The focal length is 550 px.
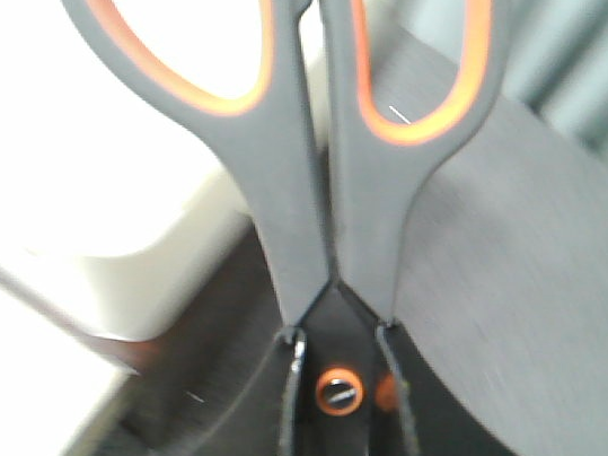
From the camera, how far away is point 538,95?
0.597 metres

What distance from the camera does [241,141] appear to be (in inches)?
3.89

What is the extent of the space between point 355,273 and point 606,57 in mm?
531

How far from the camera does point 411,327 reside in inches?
18.11

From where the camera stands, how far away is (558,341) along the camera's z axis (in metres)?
0.482

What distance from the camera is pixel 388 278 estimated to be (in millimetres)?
106

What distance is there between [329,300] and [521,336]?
42.3cm

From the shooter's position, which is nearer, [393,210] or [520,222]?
[393,210]

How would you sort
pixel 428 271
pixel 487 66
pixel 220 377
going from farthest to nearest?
pixel 428 271
pixel 220 377
pixel 487 66

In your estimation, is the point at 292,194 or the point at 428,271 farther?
the point at 428,271

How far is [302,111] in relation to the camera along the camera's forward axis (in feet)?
0.321

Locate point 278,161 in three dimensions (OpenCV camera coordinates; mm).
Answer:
(-5, -12, 100)

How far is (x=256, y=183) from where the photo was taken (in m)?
0.101

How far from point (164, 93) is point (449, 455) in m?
0.072

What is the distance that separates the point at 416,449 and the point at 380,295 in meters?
0.039

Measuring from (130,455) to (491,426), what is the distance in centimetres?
26.8

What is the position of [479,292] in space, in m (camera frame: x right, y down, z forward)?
(0.157, 0.058, 0.489)

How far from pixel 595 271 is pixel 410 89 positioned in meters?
0.261

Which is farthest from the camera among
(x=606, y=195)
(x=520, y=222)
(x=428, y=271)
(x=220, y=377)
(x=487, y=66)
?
(x=606, y=195)

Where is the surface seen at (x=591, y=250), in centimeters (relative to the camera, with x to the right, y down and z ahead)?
(28.4, 2.2, 53.8)

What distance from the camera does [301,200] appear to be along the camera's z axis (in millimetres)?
101

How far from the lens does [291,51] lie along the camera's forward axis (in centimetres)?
9.4

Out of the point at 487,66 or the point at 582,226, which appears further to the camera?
the point at 582,226
